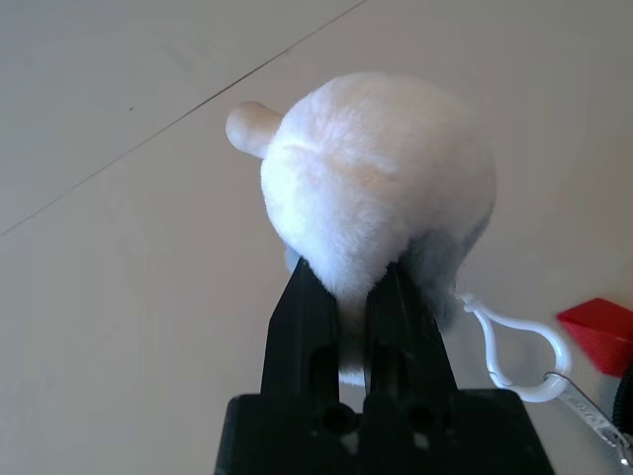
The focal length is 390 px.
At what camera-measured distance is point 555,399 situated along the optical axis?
0.474ft

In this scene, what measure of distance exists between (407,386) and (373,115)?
61 mm

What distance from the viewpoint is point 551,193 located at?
18.7cm

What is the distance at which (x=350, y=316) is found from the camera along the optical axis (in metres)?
0.095

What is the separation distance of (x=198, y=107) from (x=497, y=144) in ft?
0.720

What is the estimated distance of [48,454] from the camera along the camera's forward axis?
18.3 cm

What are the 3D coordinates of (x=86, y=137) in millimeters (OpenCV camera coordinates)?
(-195, -86, 329)

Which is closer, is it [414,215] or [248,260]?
[414,215]

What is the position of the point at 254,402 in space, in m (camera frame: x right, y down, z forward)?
(-0.010, 0.026, 0.062)

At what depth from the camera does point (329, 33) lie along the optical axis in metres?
0.313

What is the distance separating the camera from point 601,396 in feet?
0.467

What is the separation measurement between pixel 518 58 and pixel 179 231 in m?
0.236

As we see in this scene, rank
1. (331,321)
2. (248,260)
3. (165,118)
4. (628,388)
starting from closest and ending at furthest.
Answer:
(331,321) → (628,388) → (248,260) → (165,118)

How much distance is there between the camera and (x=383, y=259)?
0.308 feet

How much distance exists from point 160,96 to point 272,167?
10.94 inches

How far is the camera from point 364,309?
0.310ft

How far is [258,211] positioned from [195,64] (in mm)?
191

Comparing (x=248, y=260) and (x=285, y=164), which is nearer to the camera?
(x=285, y=164)

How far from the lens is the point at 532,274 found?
0.170 meters

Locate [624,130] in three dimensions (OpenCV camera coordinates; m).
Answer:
(0.155, -0.055, 0.195)

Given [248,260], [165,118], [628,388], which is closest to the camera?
[628,388]

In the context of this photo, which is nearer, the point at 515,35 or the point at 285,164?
the point at 285,164
